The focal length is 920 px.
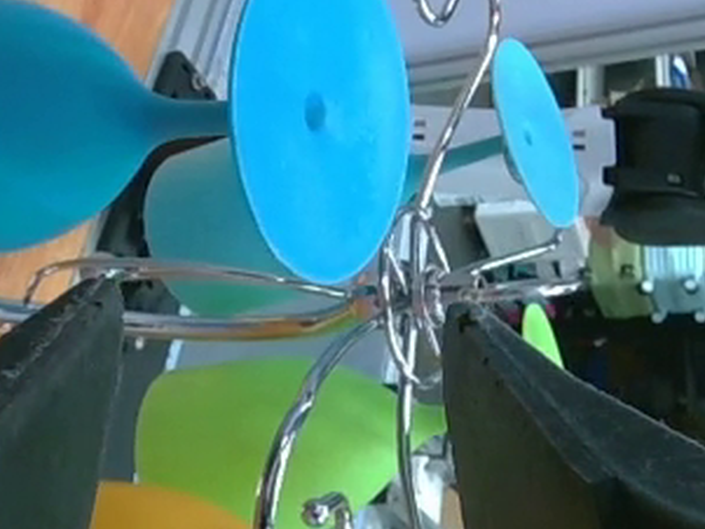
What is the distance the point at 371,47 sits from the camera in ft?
0.72

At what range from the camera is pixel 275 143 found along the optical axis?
184 mm

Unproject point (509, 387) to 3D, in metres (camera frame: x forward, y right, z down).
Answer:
(0.103, 0.017, 0.013)

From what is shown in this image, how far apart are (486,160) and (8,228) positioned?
0.20 metres

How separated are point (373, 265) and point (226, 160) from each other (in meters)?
0.14

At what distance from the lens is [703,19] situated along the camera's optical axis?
88.4 cm

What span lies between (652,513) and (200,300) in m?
0.36

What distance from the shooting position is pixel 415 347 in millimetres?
287

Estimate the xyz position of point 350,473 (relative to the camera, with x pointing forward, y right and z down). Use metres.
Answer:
(0.372, -0.002, 0.082)

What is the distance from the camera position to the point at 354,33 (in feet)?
0.69

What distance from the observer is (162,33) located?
71.7cm

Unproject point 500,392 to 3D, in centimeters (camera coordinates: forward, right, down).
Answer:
(10.6, 1.6, 1.4)

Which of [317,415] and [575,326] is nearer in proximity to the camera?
[317,415]

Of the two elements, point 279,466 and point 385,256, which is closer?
point 279,466

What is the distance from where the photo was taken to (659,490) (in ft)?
0.24

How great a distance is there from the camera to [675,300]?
4.27m

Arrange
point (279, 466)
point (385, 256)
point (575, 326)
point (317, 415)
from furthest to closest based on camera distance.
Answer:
point (575, 326) → point (317, 415) → point (385, 256) → point (279, 466)

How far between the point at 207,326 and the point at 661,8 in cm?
69.3

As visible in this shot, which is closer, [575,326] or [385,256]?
[385,256]

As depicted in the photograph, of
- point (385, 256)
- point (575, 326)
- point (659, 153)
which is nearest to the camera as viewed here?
point (385, 256)

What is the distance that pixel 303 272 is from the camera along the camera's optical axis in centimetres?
19.1

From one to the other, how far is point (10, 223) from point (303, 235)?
0.09 metres

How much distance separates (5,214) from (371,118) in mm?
98
